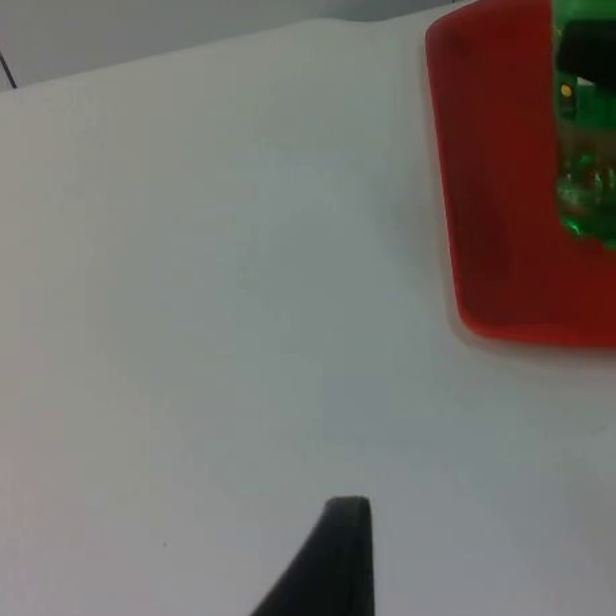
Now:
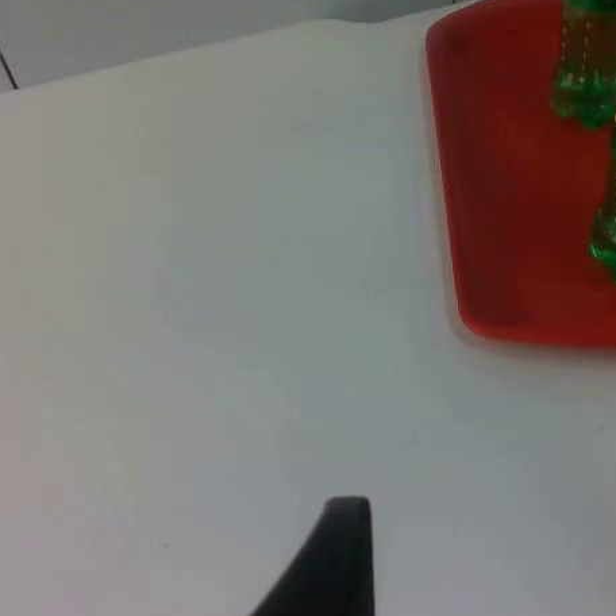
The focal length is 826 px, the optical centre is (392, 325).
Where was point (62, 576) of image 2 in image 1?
[62, 578]
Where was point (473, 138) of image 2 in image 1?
[473, 137]
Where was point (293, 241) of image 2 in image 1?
[293, 241]
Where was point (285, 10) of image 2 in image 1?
[284, 9]
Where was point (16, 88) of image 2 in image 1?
[15, 87]
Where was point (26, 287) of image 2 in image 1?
[25, 287]
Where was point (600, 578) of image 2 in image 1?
[602, 579]
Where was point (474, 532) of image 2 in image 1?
[476, 533]
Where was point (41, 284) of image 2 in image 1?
[40, 284]
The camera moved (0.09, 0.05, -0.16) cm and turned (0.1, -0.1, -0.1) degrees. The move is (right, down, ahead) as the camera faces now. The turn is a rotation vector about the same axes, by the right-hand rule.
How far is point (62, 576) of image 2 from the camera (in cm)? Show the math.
Match in image 1: (62, 578)
Lens distortion: small
Without the rotation = (62, 578) rotated by (-0.1, 0.1, 0.1) degrees = (63, 579)
Disparity in y = 579 - 576 = 3 px, too small to triangulate
Depth by eye ≈ 41.7 cm
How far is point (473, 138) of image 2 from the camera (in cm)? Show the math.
Match in image 1: (473, 137)
Lens distortion: small
Without the rotation = (473, 137) rotated by (-0.1, 0.1, 0.1) degrees = (475, 139)
Disparity in x = 475 - 473 = 2 px, too small to triangulate
Depth by eye ≈ 61.5 cm
